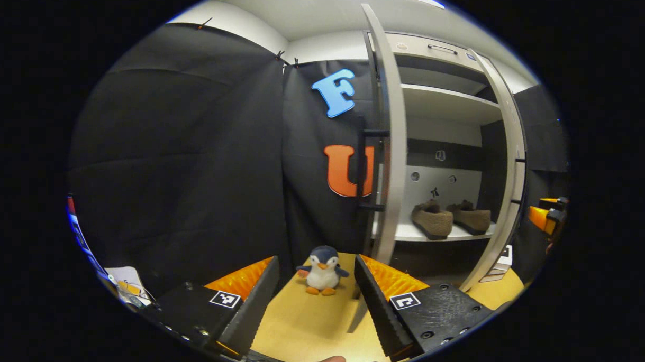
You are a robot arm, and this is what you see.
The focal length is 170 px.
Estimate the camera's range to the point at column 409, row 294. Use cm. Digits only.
6.2
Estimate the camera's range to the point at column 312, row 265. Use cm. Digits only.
56.7
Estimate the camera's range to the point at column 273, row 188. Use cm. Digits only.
90.3
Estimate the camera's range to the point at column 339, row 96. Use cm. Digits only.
84.5
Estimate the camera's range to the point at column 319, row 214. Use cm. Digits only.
95.6
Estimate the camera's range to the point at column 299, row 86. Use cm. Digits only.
89.9
